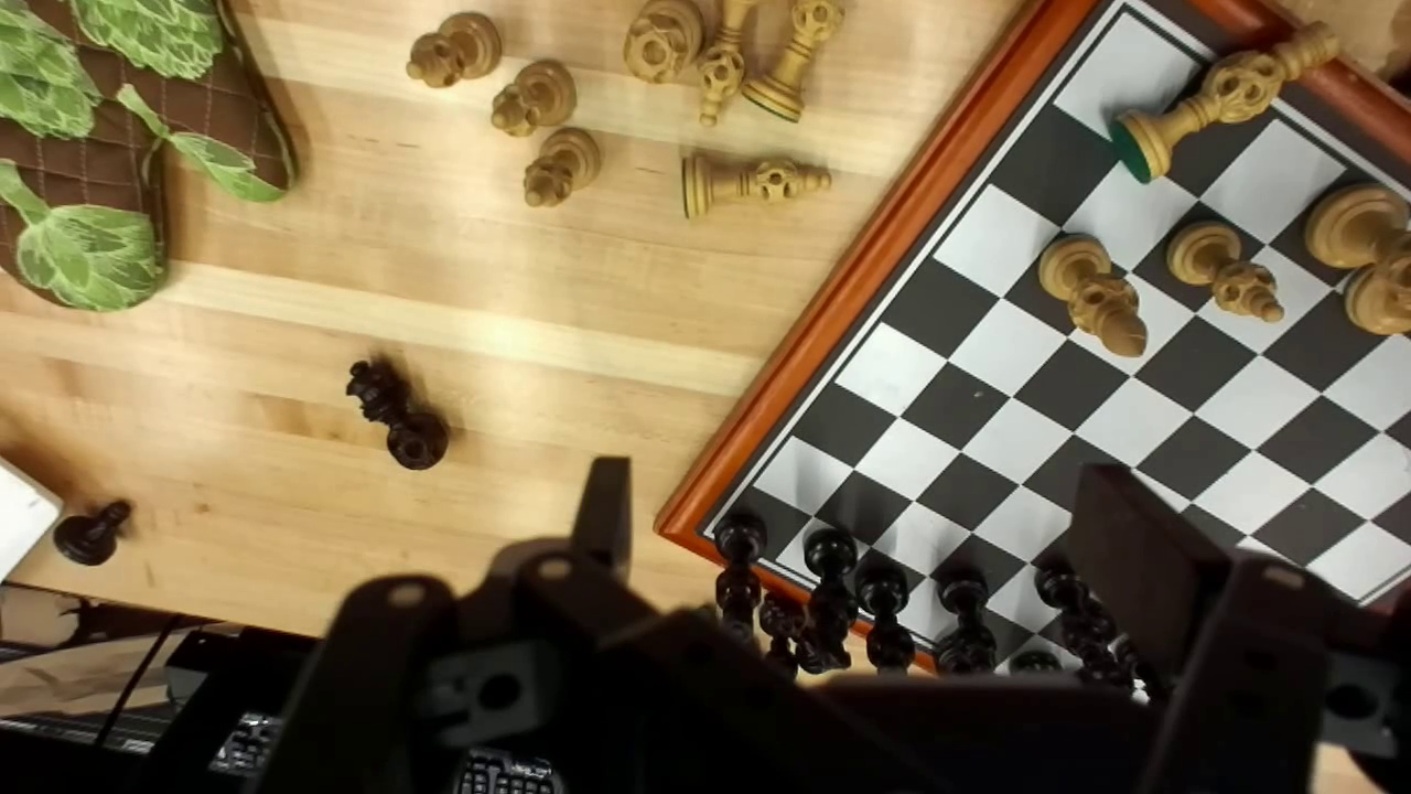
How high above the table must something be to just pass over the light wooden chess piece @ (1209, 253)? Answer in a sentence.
Its top is 6.4 cm up.
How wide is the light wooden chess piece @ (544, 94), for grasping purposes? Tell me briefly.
Maybe 2.5 cm.
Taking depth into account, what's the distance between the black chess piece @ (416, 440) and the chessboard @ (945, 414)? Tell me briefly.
Best guess: 28.7 cm.
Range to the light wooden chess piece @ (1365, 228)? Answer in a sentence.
I'd estimate 33.4 cm.
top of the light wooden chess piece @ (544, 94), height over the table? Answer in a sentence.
It reaches 4.1 cm.
